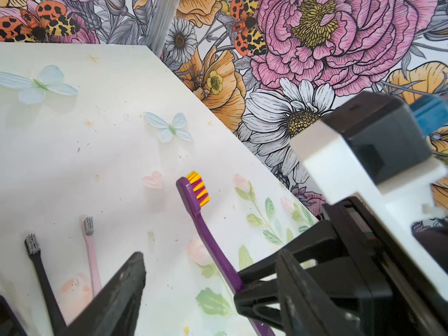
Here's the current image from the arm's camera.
Operator: How far are you from the black toothbrush located at 33,249? Measure from the fingertips. Report lengths in cm.
Robot: Around 23.4 centimetres
Operator: How far forward along the approach axis does the pink toothbrush located at 88,224 sit relative to the gripper's fingertips in cm?
Robot: Around 13.0 centimetres
Operator: From the jaws, how far left or right is the pink toothbrush located at 88,224 in cm?
Robot: Left 15.8 centimetres
